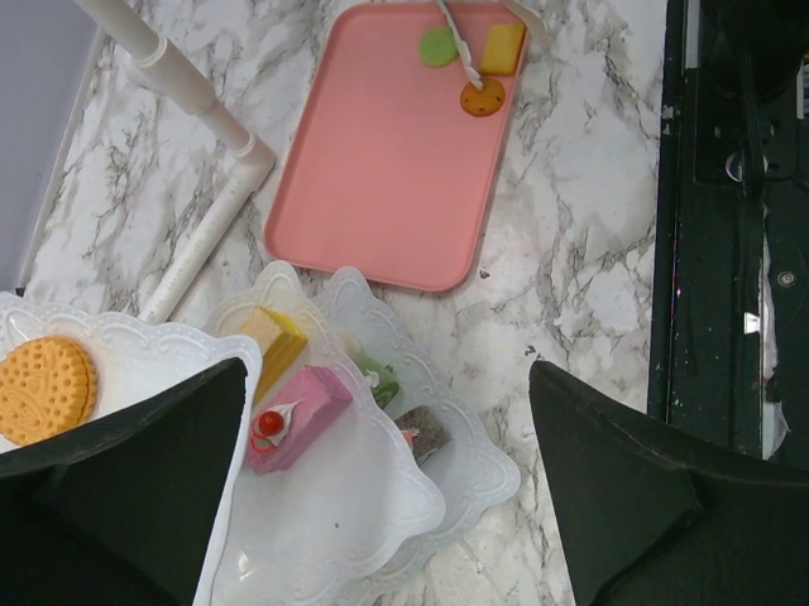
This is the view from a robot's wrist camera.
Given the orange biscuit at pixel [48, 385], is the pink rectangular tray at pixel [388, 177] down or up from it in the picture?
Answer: up
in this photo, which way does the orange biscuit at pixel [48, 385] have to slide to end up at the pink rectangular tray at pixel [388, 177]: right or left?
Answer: right
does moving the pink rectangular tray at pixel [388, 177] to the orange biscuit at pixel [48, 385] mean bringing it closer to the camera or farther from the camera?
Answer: closer
